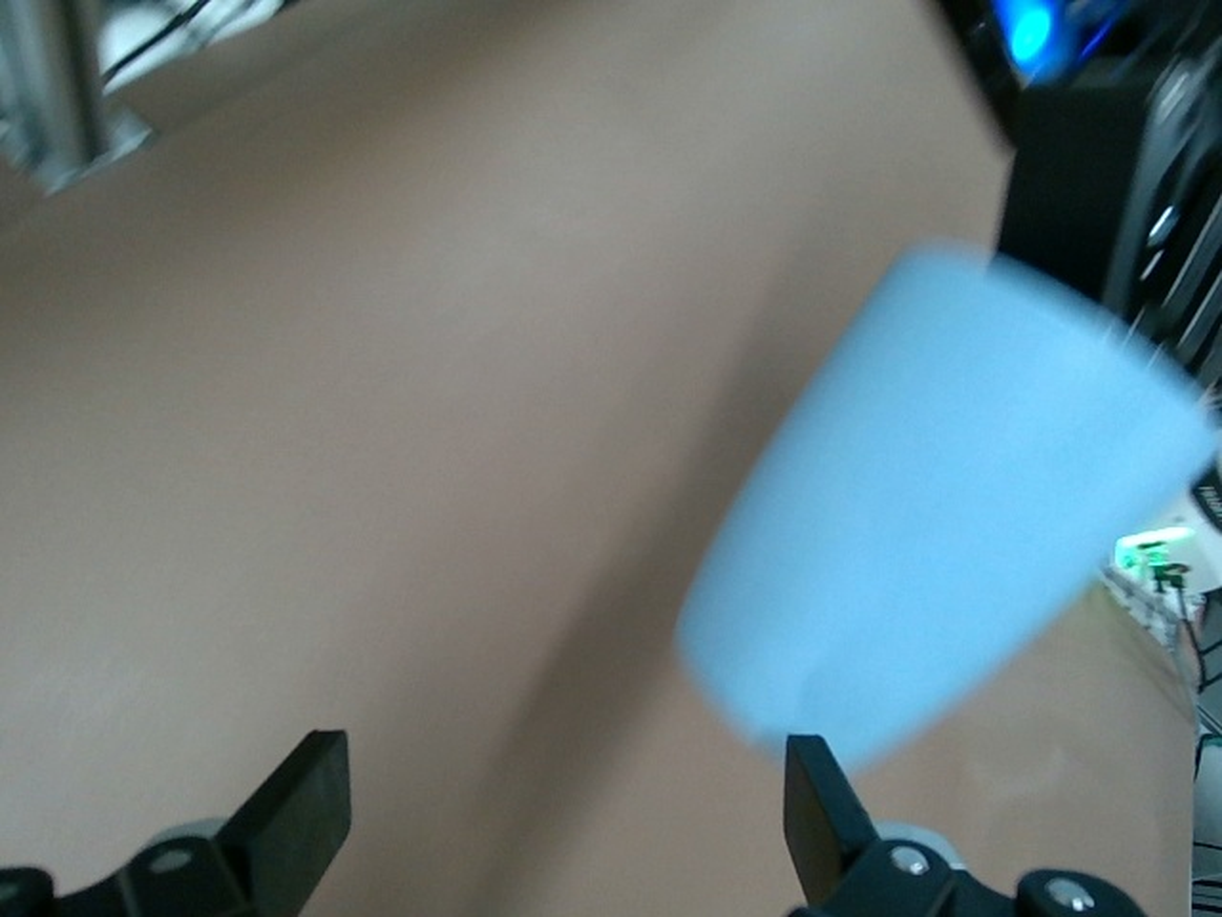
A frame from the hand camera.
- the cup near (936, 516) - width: 8.8 centimeters
